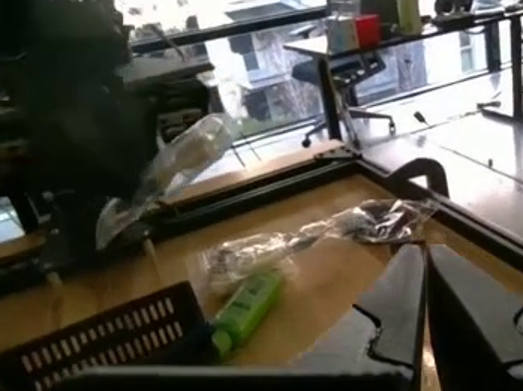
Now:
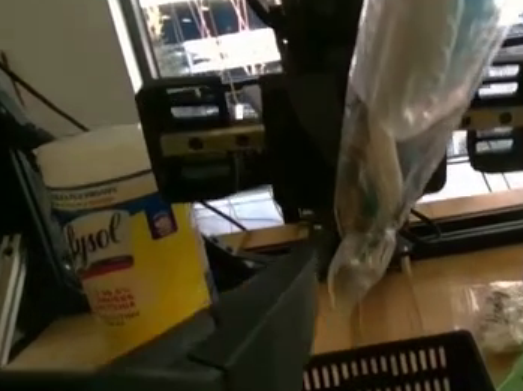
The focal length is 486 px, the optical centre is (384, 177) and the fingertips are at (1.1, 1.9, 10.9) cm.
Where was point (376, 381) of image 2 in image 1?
[115, 340]
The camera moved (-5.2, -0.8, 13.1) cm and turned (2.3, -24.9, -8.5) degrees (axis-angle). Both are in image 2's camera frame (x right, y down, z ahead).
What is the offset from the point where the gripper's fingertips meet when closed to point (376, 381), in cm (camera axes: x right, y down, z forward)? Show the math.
Same point in image 1: (115, 340)
Lens distortion: small
Without the rotation = (115, 340) rotated by (-2.3, 24.9, 8.5) degrees = (328, 317)
Parallax in y = 317 - 381 = -64 px
Pixels from centre = 317 - 177 = 140 px
Depth = (focal length * move down - pixels from centre * move ahead) / parallax = (486 * (-0.8) - 140 * 13.1) / (-64) = (-388.8 - 1834) / (-64) = -2222.8 / (-64) = 34.7 cm
Right of the camera: about -0.5 cm
Down from the camera: about 14.7 cm
Offset = (right, down, depth) - fingertips = (-0.5, 14.7, 34.7) - (1.1, 1.9, 10.9) = (-1.6, 12.8, 23.8) cm
Between the fingers? no
